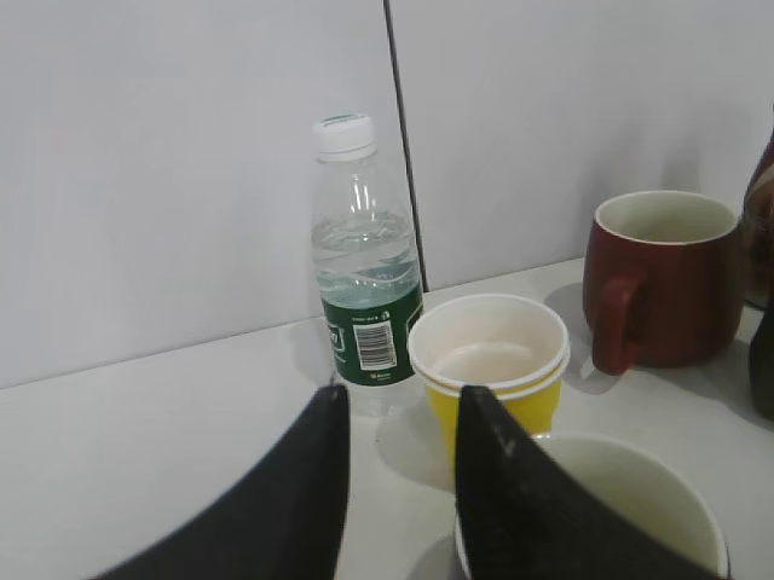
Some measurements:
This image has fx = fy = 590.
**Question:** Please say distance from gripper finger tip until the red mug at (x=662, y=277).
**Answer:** 255 mm

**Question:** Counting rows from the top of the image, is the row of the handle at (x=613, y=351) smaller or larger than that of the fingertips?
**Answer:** Smaller

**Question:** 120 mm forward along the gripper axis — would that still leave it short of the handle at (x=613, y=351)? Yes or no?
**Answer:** Yes

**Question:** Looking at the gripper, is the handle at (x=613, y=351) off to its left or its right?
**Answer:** Right

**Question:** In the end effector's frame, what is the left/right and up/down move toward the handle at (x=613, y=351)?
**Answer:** Right by 119 mm and down by 83 mm

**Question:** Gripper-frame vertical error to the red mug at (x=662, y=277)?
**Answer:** Down by 45 mm

